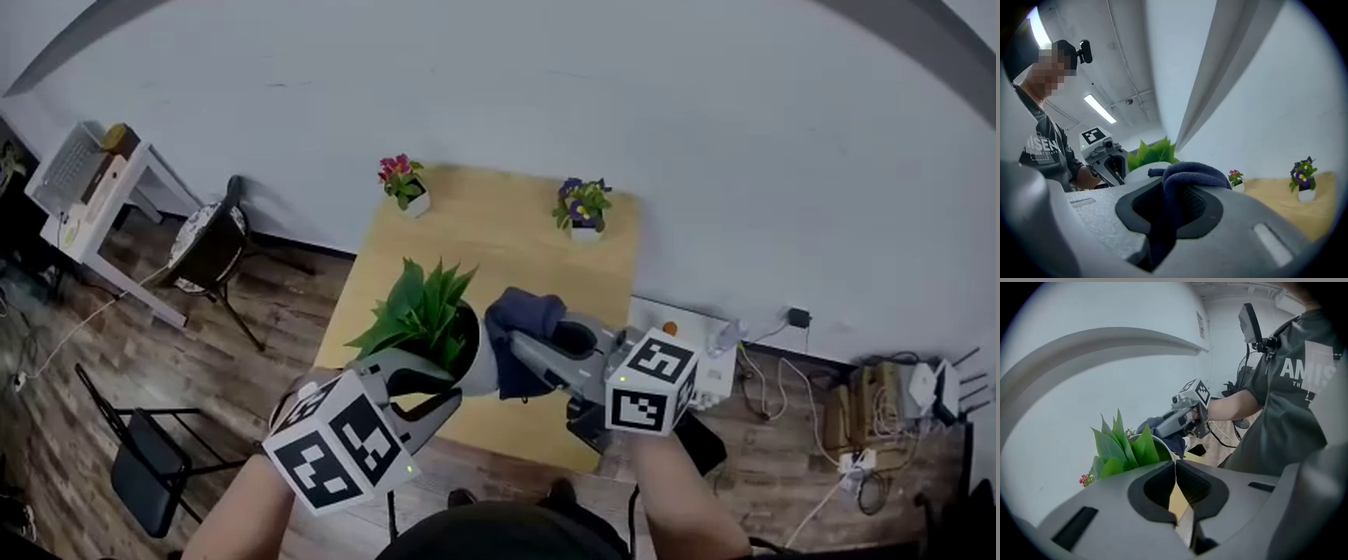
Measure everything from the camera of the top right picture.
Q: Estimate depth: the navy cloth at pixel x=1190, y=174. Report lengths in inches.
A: 3
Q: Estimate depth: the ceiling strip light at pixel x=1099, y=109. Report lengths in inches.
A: 63
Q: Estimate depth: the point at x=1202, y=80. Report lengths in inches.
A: 17
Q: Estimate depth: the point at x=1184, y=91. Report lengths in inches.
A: 24
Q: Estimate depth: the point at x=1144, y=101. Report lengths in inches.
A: 95
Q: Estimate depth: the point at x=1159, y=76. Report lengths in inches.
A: 43
